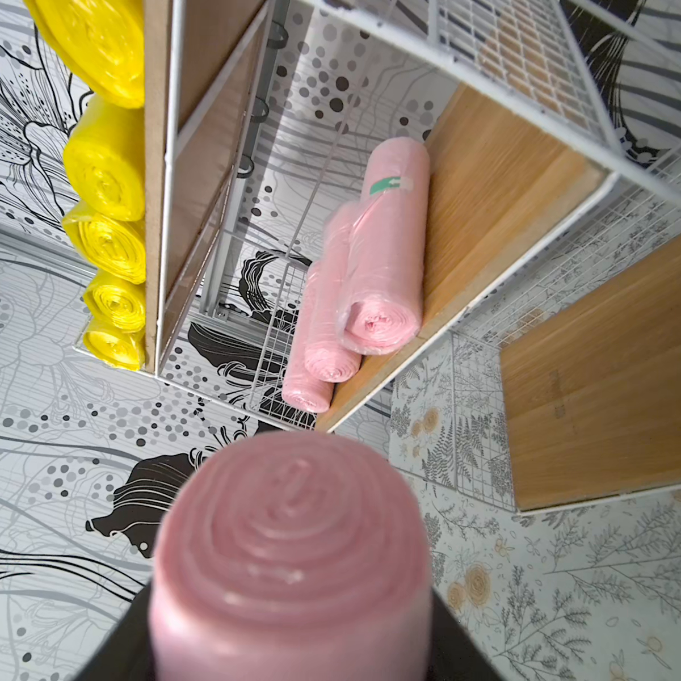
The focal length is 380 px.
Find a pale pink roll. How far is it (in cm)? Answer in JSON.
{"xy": [379, 310], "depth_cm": 23.0}
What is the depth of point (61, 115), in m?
0.523
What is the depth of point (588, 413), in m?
0.364
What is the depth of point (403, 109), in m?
0.439
